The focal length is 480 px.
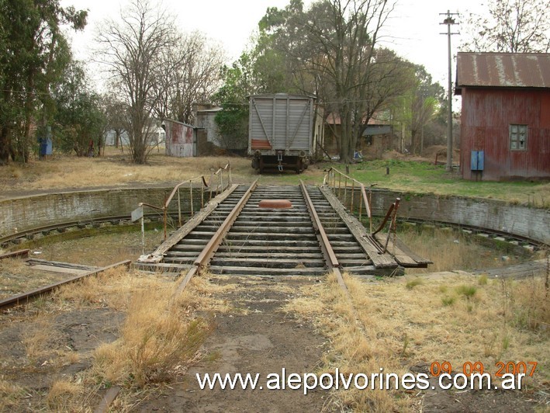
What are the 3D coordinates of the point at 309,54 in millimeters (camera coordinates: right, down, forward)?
(2333, -10373, 33060)

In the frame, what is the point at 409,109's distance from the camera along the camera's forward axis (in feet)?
200

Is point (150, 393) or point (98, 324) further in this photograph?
point (98, 324)

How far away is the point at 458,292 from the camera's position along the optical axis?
6.22 m

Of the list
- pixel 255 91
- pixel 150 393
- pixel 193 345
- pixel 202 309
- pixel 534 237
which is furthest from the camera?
pixel 255 91

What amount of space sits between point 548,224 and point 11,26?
22.5 m

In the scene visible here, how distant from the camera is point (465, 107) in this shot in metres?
23.1

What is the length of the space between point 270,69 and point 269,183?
72.6 feet

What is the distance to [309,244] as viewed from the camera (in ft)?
34.5

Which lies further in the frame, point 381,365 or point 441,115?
point 441,115

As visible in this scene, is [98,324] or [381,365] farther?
[98,324]

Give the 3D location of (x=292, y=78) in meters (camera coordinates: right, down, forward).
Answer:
(1.40, -10.01, 37.90)

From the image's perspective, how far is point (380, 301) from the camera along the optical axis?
604 centimetres

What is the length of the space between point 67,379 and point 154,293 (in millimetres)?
2038

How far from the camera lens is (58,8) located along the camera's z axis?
82.8ft

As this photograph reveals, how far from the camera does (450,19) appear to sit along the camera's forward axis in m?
29.7

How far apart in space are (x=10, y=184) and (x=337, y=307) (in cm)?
1704

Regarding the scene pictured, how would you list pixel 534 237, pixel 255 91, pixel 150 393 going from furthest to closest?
pixel 255 91
pixel 534 237
pixel 150 393

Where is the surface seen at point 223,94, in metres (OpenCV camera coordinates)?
(-4.82, -10.55, 45.50)

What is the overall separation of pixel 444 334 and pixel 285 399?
6.51 ft

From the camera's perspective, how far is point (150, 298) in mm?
5497

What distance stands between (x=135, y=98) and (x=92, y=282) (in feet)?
88.6

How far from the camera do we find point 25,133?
23.7 metres
